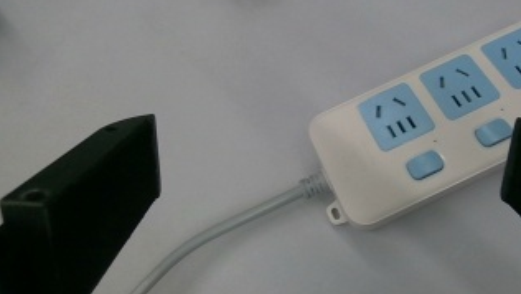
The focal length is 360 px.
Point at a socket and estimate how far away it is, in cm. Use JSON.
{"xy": [462, 90], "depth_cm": 20.8}
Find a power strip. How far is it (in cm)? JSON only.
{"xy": [408, 141], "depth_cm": 20.0}
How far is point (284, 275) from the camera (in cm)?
20.7
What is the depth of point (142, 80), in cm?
29.1
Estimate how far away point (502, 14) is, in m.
0.257
